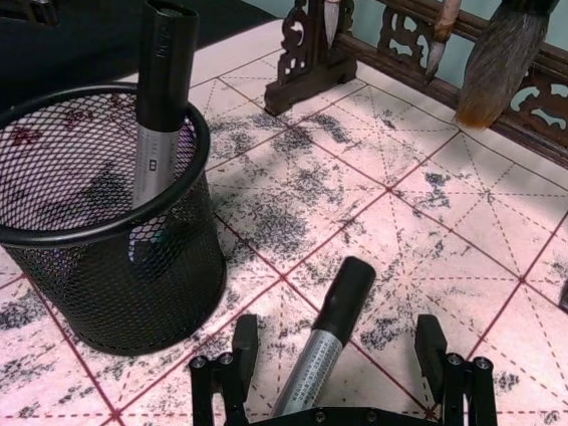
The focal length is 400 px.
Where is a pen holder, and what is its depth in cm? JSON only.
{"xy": [132, 296], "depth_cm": 15.1}
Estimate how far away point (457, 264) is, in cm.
22.8
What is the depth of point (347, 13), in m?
0.303
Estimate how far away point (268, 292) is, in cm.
20.8
